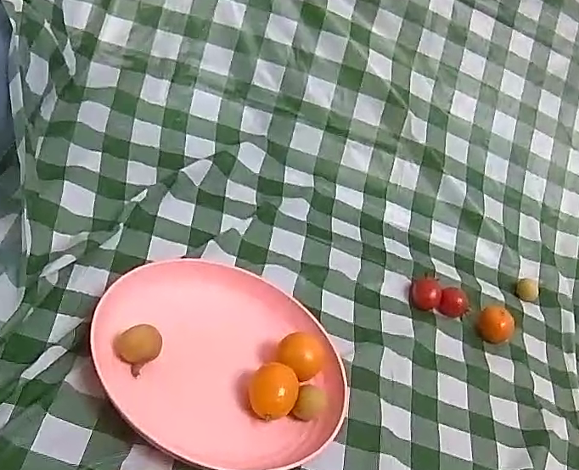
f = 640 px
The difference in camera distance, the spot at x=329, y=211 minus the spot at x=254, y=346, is 197 millimetres.
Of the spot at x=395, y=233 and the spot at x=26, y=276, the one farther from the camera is the spot at x=395, y=233.
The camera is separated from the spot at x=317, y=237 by 653 millimetres.
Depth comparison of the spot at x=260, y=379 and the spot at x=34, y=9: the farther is the spot at x=34, y=9.
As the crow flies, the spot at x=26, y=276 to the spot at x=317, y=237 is 311 millimetres.
